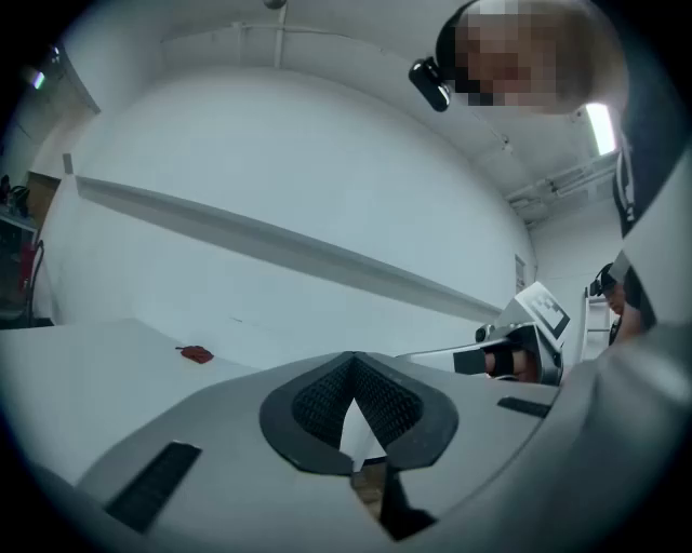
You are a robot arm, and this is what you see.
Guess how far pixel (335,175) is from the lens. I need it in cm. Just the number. 80.0
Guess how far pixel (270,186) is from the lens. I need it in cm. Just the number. 68.7
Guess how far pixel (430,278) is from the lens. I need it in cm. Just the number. 92.7
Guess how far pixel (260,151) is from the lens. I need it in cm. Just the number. 68.2
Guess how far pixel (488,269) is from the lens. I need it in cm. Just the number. 118.2
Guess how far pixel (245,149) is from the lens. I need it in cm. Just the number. 65.7
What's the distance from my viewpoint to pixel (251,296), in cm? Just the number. 74.9
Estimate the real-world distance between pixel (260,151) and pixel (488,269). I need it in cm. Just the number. 187.6
